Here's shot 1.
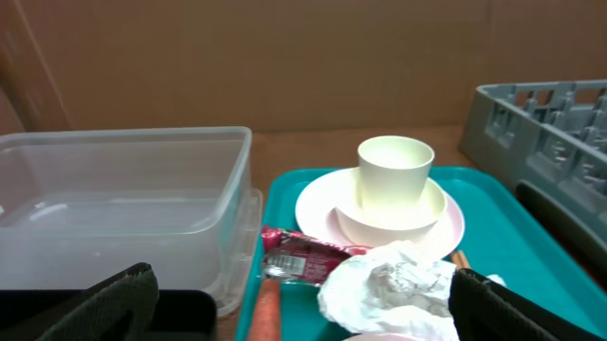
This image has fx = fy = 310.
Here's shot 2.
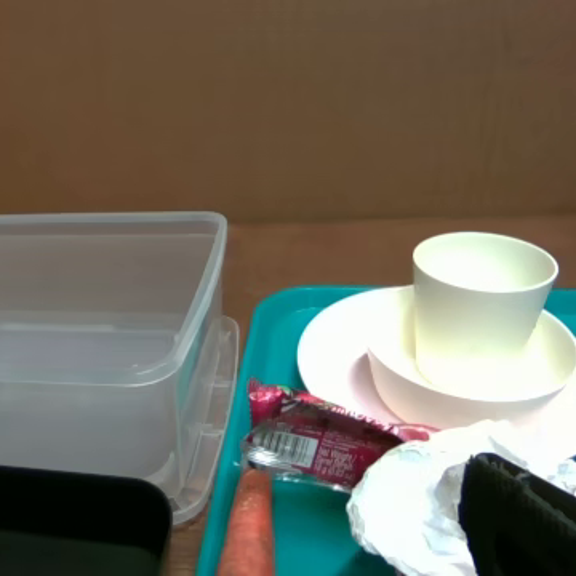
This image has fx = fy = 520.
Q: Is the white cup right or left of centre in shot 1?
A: right
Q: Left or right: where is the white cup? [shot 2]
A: right
